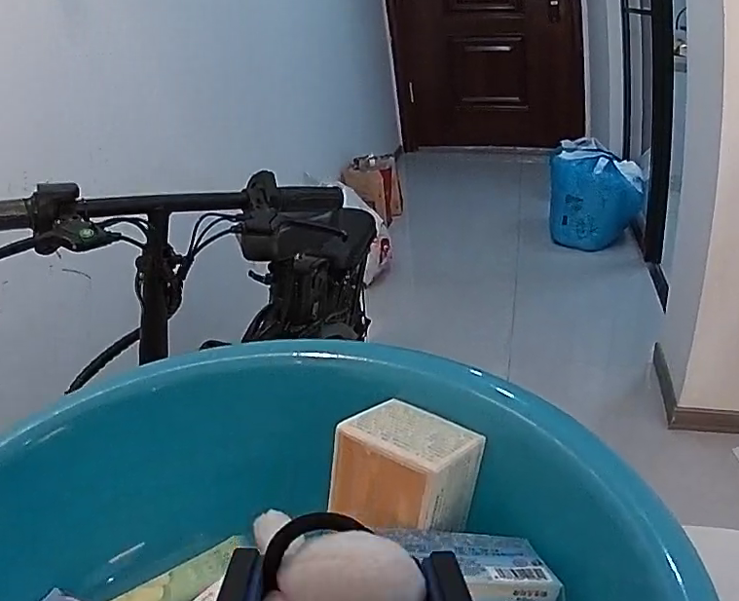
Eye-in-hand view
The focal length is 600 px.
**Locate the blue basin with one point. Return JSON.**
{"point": [165, 444]}

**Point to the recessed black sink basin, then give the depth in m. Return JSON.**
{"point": null, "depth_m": null}

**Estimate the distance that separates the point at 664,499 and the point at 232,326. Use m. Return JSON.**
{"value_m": 1.25}

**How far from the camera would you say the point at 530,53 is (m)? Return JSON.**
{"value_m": 3.44}

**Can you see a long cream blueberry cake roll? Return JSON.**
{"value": false}

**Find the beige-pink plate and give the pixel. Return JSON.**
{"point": null}

